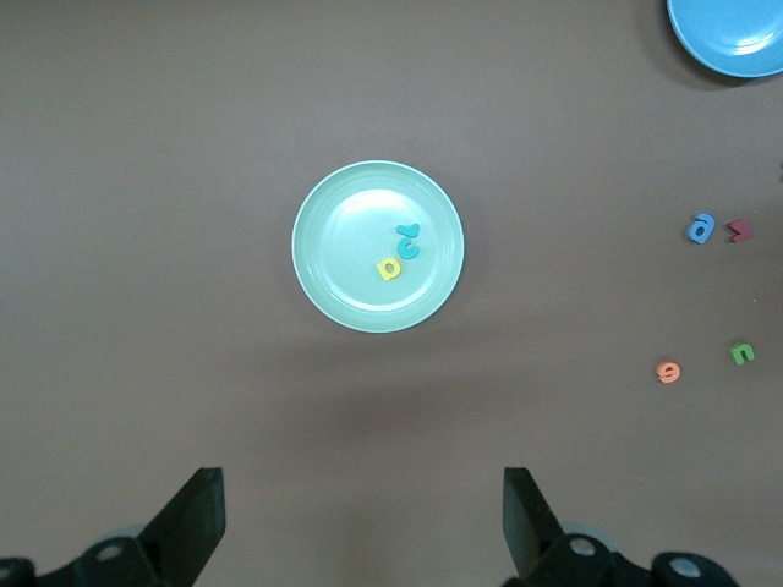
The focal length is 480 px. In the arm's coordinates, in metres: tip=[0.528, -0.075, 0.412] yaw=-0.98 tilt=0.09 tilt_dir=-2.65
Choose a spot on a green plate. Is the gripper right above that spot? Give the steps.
Green plate: at (329, 287)
Spot straight below the gripper: (390, 289)
Offset right in the picture ≈ -0.072 m
Offset up in the picture ≈ 0.004 m
Picture right, in the arm's axes = (cos(yaw), sin(yaw)) = (cos(-0.98), sin(-0.98)) = (0.557, -0.830)
Picture up, in the arm's axes = (-sin(yaw), cos(yaw)) = (0.830, 0.557)
Move = offset right × picture right + offset up × picture up = -0.072 × (0.557, -0.830) + 0.004 × (0.830, 0.557) = (-0.037, 0.062) m
Target = tip + move = (0.528, -0.075) + (-0.037, 0.062) = (0.491, -0.013) m
Distance to move = √((-0.037)² + 0.062²) = 0.072 m
Lined up (within 0.02 m)? 0.072 ≥ 0.02, so no
